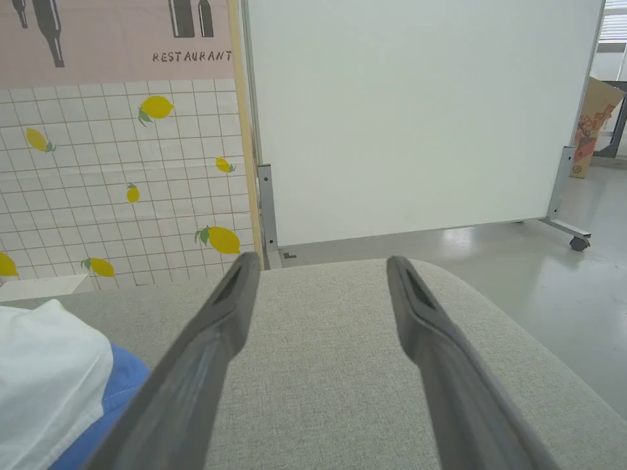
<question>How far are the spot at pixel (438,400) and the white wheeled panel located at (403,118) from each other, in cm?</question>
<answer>about 106.4 cm</answer>
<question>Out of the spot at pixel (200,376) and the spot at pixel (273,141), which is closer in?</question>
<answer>the spot at pixel (200,376)</answer>
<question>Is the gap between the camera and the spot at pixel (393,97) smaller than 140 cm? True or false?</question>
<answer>true</answer>
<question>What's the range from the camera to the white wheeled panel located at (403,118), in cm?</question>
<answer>about 101.8 cm</answer>
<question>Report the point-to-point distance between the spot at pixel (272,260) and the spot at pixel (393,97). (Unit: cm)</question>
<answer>about 65.0 cm</answer>
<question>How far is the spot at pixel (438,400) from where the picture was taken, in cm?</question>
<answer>about 6.9 cm</answer>
